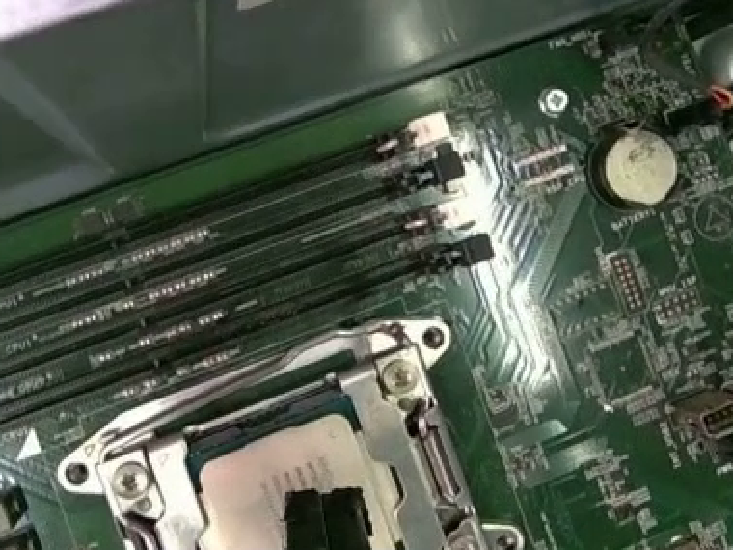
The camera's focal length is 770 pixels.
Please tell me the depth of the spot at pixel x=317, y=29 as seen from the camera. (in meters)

0.112

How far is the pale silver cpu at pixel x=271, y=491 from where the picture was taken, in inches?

7.3

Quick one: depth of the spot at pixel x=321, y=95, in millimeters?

179

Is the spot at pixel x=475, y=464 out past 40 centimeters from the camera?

no

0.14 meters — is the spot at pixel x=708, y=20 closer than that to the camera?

no

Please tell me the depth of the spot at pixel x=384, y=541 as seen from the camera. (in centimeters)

19.2

